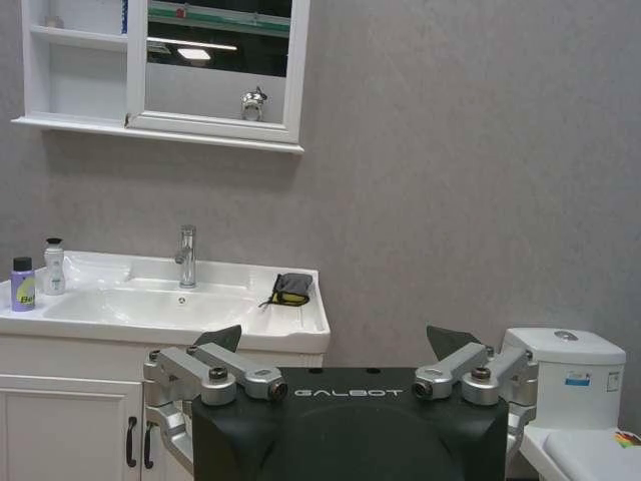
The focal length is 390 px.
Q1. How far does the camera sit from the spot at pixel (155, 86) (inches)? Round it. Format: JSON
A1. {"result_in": 44}

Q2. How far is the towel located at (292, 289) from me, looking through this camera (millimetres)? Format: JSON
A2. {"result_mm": 1149}

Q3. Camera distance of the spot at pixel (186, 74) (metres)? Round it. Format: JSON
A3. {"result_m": 1.11}

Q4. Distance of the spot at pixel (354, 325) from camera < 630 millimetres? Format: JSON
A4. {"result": false}

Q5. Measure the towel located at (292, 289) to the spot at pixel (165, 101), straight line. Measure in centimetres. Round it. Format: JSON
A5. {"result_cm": 66}

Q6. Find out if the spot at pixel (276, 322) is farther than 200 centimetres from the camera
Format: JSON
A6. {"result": false}

